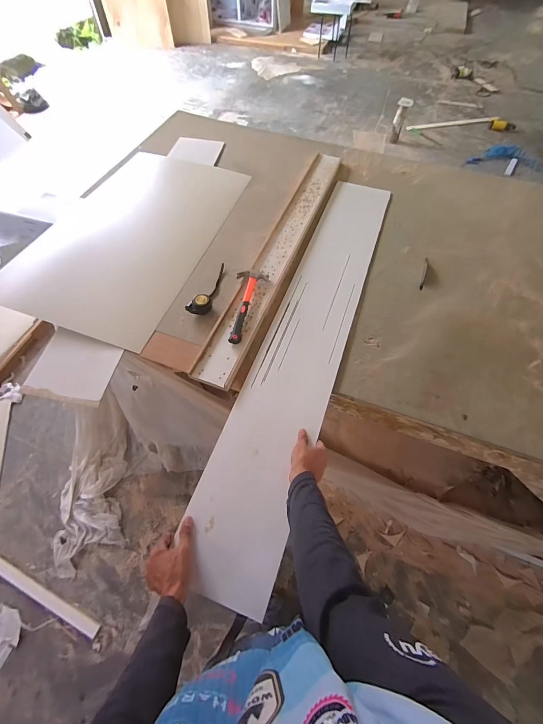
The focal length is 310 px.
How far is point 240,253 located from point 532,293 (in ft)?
3.06

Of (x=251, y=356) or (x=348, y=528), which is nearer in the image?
(x=251, y=356)

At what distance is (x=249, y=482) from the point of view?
678 millimetres

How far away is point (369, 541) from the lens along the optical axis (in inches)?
49.58

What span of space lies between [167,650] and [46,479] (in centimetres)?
127.8

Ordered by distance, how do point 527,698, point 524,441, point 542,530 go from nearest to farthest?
point 524,441 < point 527,698 < point 542,530

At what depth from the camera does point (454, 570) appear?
1202mm

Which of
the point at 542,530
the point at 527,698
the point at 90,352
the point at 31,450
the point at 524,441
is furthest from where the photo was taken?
the point at 31,450

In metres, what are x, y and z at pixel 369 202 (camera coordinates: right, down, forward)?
(0.368, -0.602, 1.162)

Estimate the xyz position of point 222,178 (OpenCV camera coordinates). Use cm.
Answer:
(-19.7, -74.5, 125.1)

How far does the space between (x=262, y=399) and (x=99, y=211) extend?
91.5 centimetres

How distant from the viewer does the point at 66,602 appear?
3.809 feet

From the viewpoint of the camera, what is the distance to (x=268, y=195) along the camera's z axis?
3.972 feet

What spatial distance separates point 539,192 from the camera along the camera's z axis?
1177 mm

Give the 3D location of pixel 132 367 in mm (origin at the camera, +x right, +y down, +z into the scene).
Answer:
(-544, 21, 1208)

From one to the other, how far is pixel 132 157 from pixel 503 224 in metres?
1.45

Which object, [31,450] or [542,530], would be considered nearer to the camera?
[542,530]

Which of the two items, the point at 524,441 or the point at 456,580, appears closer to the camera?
the point at 524,441

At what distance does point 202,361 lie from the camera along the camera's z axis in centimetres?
80.4

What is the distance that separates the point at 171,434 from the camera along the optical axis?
144.4 centimetres

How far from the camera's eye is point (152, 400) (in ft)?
4.39

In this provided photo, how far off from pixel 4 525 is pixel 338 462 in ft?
4.65

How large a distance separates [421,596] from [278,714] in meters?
1.26
